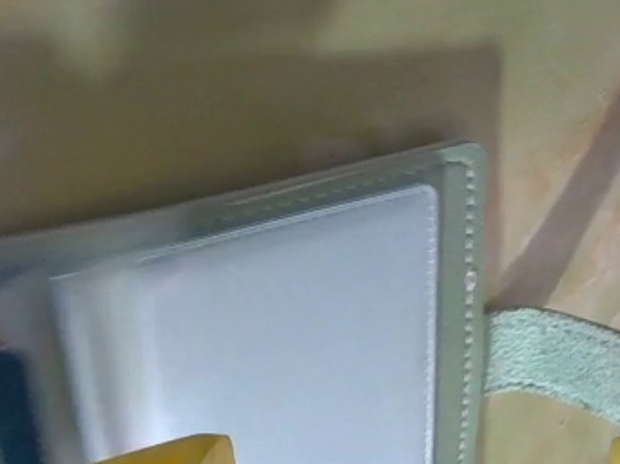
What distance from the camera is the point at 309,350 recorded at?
11.9 cm

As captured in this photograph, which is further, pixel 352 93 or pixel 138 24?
pixel 352 93

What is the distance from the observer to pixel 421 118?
0.13m

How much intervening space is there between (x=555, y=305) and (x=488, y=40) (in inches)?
2.78

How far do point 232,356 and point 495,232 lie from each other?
0.212 ft

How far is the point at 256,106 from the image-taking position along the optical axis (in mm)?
109

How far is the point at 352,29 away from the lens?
11.3cm

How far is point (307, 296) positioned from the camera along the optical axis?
11.5cm

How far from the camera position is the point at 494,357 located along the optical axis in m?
0.15

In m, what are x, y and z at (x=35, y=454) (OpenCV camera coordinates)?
(-0.034, 0.028, 0.096)

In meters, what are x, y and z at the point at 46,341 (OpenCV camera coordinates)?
(-0.032, 0.014, 0.095)

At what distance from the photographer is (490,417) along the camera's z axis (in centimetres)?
16.6

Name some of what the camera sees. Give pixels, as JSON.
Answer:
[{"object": "empty clear sleeve", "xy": [287, 368]}]

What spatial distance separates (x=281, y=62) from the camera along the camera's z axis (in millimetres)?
109

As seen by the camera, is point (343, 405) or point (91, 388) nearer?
point (91, 388)

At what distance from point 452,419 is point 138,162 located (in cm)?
8.4

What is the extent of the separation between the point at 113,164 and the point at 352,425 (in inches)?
2.47

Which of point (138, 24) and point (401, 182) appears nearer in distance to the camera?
point (138, 24)
